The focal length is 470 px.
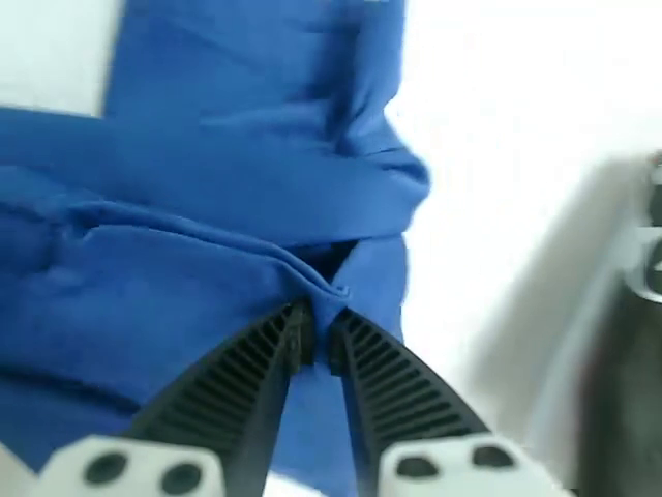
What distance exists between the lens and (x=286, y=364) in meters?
0.12

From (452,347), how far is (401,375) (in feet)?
0.31

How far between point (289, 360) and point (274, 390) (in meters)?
0.01

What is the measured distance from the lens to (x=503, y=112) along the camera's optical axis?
173mm

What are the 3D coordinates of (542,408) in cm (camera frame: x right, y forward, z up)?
(7.8, 18.2, -6.2)

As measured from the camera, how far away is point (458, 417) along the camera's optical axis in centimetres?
8.8

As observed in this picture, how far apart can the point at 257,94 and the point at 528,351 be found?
0.476ft

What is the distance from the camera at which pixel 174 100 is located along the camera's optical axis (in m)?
0.16

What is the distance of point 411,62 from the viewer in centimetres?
16.8

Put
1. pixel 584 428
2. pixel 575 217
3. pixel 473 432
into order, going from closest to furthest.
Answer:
pixel 473 432 < pixel 584 428 < pixel 575 217

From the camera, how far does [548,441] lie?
0.18m

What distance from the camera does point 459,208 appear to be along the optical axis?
0.18m

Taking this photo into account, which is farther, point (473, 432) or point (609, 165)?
point (609, 165)

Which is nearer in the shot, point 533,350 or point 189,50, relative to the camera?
point 189,50

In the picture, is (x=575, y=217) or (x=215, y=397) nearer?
(x=215, y=397)

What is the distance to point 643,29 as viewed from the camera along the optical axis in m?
0.17

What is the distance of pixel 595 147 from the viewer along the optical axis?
176 millimetres

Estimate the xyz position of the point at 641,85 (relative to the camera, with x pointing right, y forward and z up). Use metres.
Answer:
(0.111, 0.172, 0.060)

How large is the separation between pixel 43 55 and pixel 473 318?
0.19 metres

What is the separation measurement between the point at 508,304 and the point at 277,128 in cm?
11.2

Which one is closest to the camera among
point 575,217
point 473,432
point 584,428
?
point 473,432

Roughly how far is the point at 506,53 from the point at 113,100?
14.1 centimetres

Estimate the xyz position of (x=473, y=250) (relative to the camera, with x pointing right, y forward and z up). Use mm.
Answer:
(51, 182, 0)
